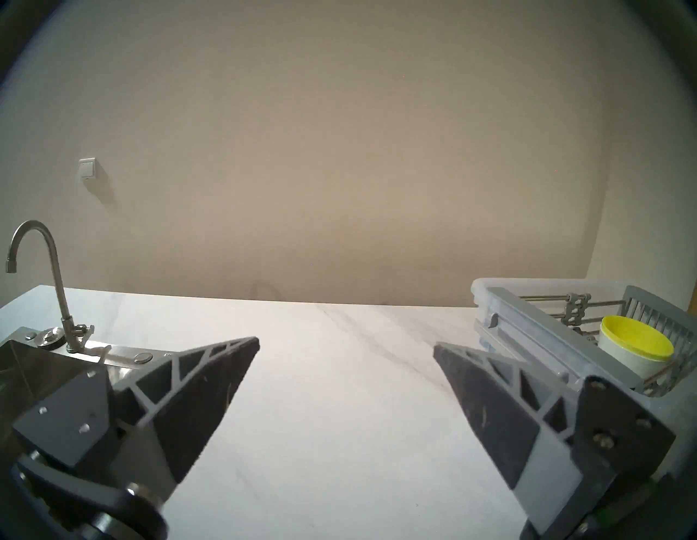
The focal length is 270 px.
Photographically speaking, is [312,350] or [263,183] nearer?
[312,350]

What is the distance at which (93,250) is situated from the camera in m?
0.910

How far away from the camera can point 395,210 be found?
0.988 meters

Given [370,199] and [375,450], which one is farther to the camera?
[370,199]

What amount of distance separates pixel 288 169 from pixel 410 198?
45.3 centimetres

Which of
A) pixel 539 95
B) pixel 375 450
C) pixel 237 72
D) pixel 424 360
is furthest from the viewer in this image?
pixel 539 95

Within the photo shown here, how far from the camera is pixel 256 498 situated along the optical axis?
273 millimetres

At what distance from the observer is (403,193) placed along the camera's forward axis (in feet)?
3.178

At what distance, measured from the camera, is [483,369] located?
78 mm

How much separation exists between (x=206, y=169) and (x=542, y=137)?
1293mm

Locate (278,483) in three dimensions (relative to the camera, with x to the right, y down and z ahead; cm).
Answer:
(-8.5, 27.0, 29.7)

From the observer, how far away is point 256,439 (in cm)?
35.7

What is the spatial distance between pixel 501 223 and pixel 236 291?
1.112m

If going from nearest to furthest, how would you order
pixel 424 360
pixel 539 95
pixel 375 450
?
pixel 375 450
pixel 424 360
pixel 539 95

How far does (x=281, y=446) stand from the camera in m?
0.351

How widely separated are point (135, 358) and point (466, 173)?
3.759ft

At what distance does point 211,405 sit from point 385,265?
100.2cm

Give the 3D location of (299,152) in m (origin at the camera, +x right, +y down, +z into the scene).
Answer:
(-0.162, -0.398, 0.886)

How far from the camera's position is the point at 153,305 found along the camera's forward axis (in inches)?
27.36

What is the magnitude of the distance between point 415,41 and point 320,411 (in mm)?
1105

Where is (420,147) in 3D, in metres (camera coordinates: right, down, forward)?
(0.266, -0.433, 0.918)

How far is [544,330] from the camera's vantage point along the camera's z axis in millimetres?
246
